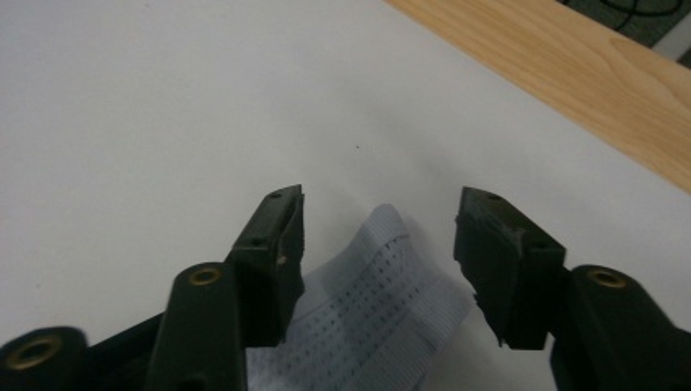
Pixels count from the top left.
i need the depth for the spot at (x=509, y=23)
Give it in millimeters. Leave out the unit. 226
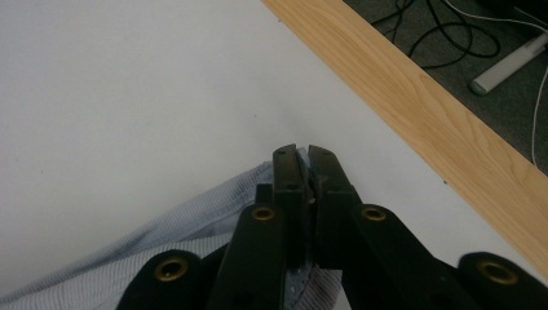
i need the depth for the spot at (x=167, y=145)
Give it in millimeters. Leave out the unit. 200
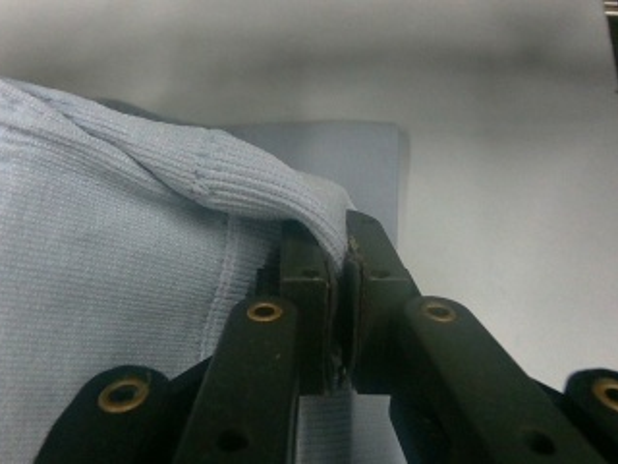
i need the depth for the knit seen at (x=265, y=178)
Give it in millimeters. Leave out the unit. 99
